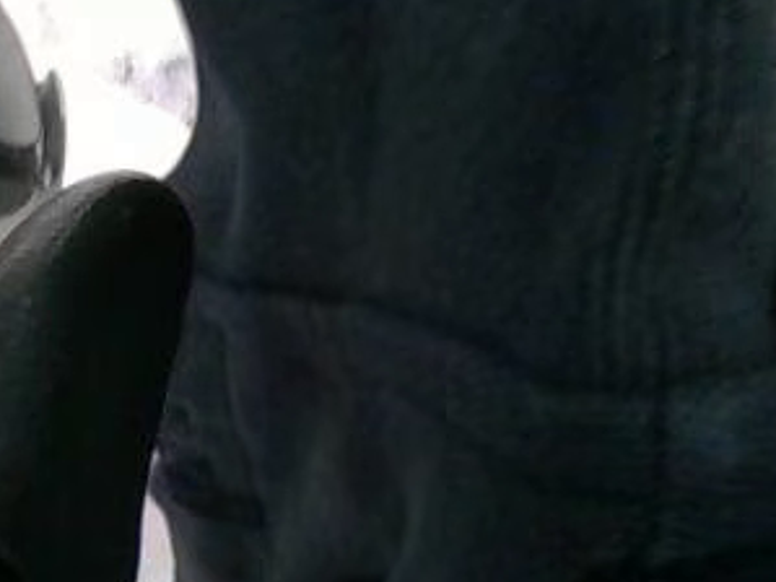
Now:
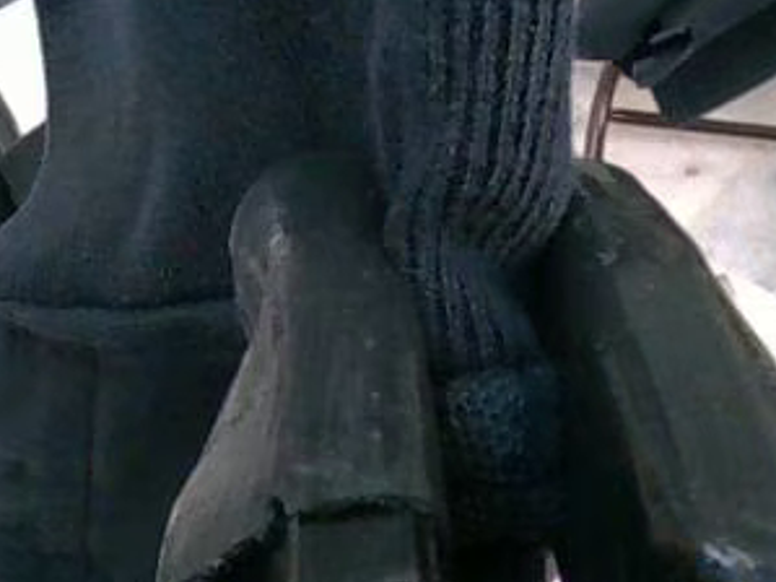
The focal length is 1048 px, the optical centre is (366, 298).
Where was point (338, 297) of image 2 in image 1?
moved
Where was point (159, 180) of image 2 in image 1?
moved
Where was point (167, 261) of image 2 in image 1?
moved
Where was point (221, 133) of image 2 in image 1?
moved
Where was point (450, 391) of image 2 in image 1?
on the gripper
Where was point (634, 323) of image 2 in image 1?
on the gripper
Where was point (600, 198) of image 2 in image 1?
on the gripper
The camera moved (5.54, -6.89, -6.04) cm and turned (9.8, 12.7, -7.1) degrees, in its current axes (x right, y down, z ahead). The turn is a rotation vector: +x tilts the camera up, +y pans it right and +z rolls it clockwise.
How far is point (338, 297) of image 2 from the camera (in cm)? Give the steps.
Match in image 1: it moved, so can't triangulate
Depth by eye ≈ 7.0 cm
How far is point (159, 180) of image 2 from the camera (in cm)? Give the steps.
Match in image 1: it moved, so can't triangulate
Depth by eye ≈ 12.8 cm
